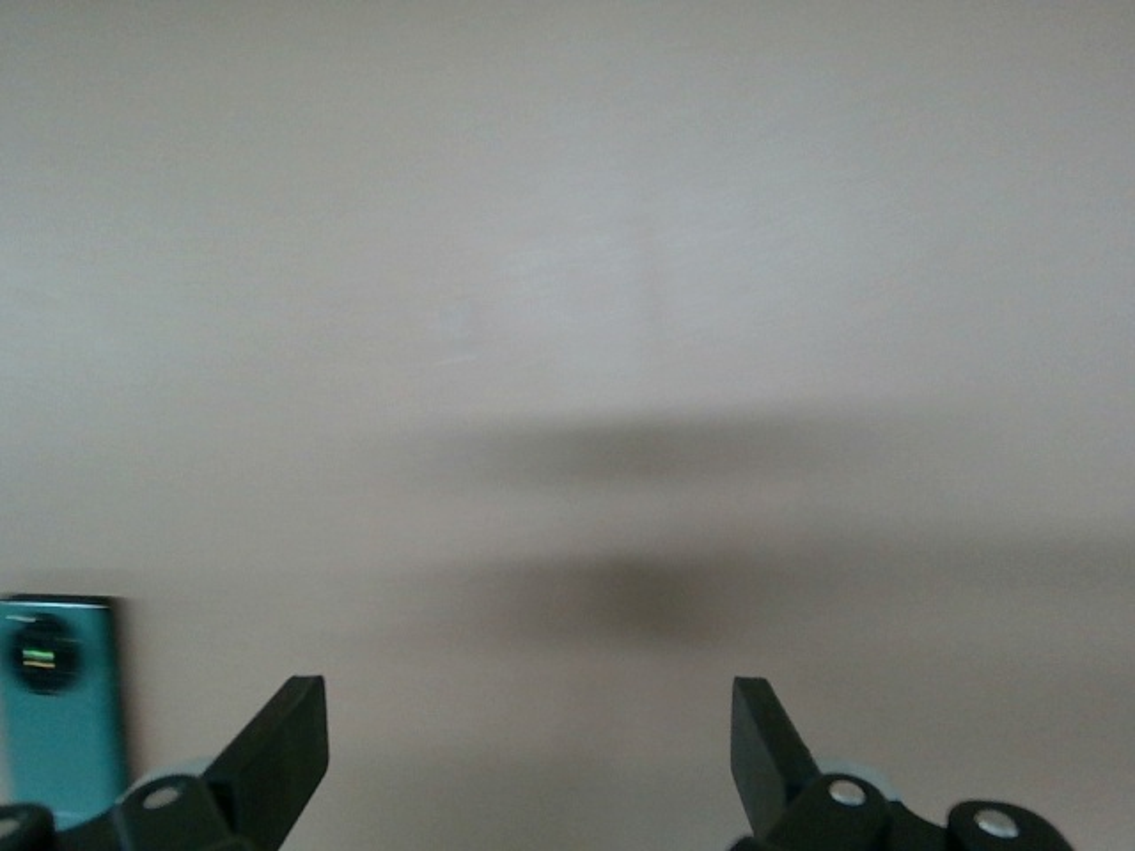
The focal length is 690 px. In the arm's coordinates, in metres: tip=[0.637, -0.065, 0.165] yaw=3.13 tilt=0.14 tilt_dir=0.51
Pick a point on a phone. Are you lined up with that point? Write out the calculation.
Phone: at (61, 681)
Spot straight below the gripper: (594, 505)
Gap right in the image ~ -0.291 m
Gap up in the image ~ -0.098 m
Image right, in the arm's axes = (cos(yaw), sin(yaw)) = (cos(3.13), sin(3.13)) = (-1.000, 0.012)
Image up, in the arm's axes = (-sin(yaw), cos(yaw)) = (-0.012, -1.000)
Move = gap right * image right + gap up * image up = -0.291 * (-1.000, 0.012) + (-0.098) * (-0.012, -1.000) = (0.292, 0.095) m
Target = tip + move = (0.637, -0.065) + (0.292, 0.095) = (0.929, 0.030) m
Length of the move = sqrt(0.292**2 + 0.095**2) = 0.307 m
Lined up (within 0.02 m)? 0.307 >= 0.02, so no
